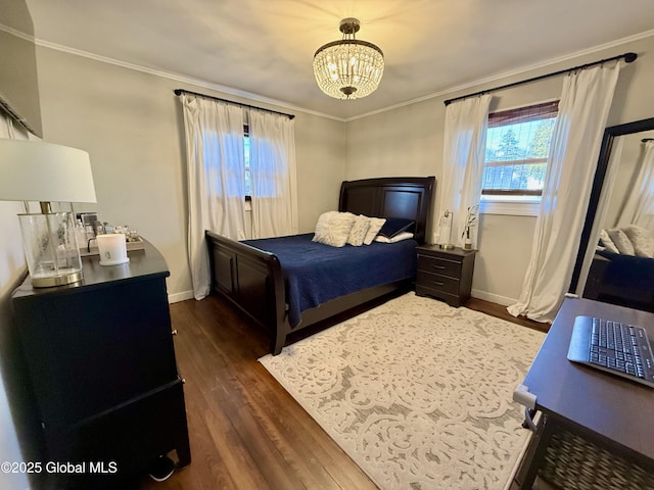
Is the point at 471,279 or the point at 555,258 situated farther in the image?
the point at 471,279

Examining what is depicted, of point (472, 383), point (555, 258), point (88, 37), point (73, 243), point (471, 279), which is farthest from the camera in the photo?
point (471, 279)

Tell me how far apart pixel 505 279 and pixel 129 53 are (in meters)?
4.58

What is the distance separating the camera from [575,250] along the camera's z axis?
8.14 ft

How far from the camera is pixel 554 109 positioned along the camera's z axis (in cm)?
261

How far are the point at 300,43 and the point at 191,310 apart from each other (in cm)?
289

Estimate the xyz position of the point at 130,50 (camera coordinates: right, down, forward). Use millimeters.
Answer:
(-1820, -1801, 2416)

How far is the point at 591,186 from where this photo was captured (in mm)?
2365

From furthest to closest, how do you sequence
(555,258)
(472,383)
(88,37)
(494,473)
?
1. (555,258)
2. (88,37)
3. (472,383)
4. (494,473)

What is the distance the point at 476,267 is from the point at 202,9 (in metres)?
3.68

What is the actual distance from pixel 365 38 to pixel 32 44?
8.27 ft

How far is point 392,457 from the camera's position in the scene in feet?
4.35

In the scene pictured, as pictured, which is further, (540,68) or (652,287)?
(540,68)

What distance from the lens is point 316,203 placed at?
444 cm

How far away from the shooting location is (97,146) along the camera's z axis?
2568mm

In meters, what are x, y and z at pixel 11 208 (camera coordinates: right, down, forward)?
(-1.43, -0.16, 1.18)

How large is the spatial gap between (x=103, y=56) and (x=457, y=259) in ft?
13.6

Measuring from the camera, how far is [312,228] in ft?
14.7

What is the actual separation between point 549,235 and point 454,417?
215 cm

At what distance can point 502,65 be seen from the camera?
8.82ft

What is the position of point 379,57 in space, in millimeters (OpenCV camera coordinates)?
(383, -1364, 1899)

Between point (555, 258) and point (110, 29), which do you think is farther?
point (555, 258)

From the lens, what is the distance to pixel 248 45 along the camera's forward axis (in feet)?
7.56
